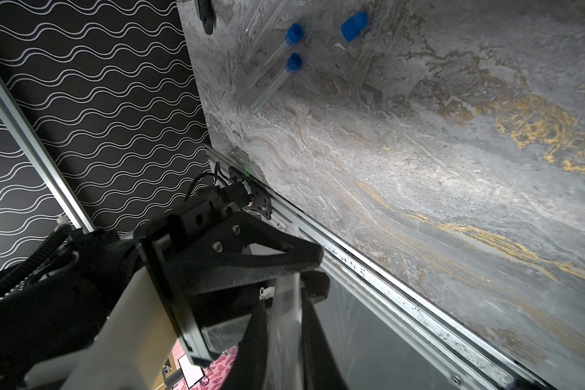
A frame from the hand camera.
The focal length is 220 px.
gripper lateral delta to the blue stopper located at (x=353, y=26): 5.6 cm to the right
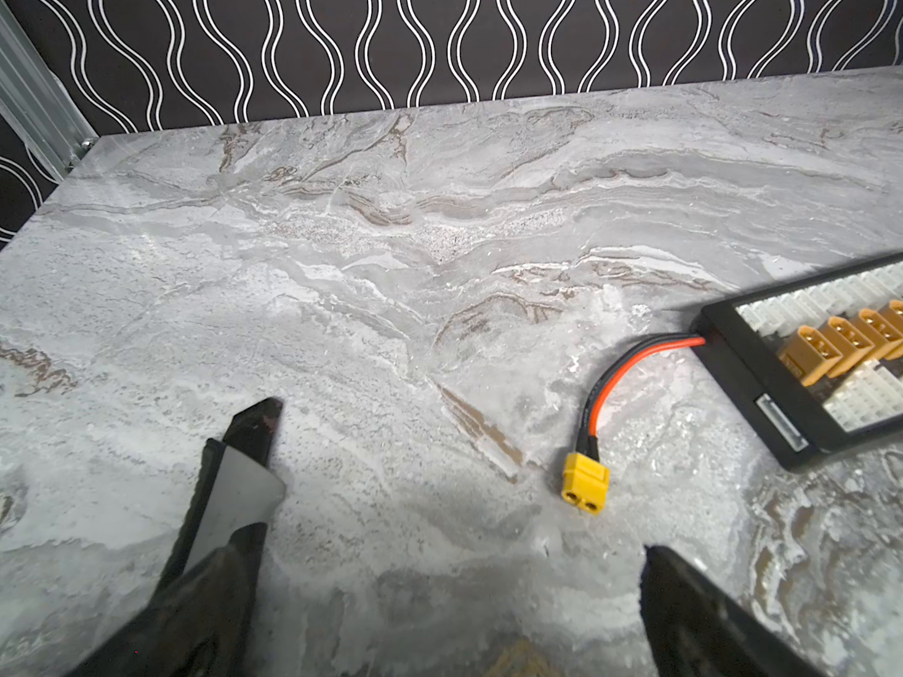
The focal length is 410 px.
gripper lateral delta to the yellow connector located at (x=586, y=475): 5.0 cm to the right
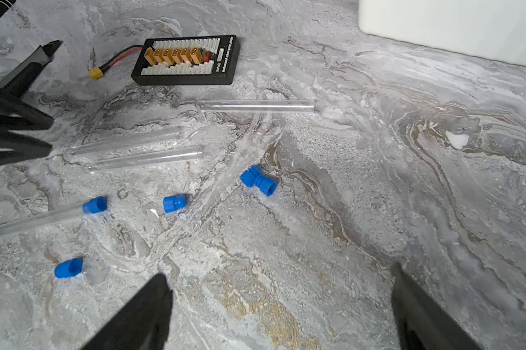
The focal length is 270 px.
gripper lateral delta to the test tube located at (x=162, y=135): 15.7 cm to the left
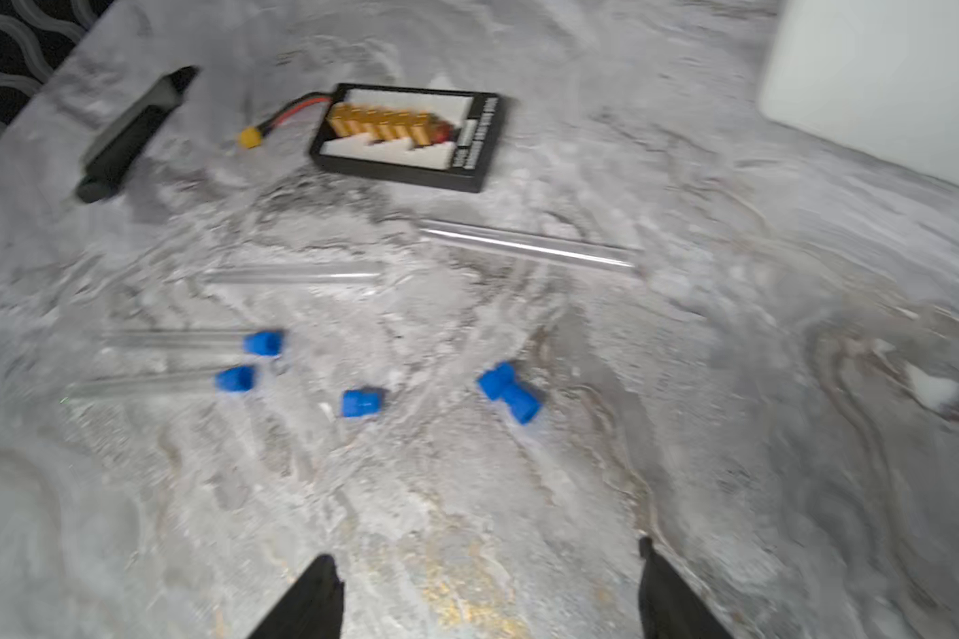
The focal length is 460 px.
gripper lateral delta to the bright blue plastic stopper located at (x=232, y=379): 17.7 cm to the left
